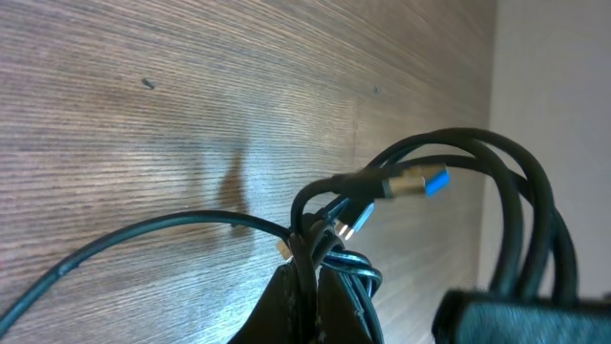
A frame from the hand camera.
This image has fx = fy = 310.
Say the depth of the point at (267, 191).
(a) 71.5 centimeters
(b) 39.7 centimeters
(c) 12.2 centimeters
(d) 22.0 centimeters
d
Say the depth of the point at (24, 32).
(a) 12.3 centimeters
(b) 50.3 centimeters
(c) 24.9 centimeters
a
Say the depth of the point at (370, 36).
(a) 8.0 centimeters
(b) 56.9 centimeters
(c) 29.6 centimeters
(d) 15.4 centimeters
c
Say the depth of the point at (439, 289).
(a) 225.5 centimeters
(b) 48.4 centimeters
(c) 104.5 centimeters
b
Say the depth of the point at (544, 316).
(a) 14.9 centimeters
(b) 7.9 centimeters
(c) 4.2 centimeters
b
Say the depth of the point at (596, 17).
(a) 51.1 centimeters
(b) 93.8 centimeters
a
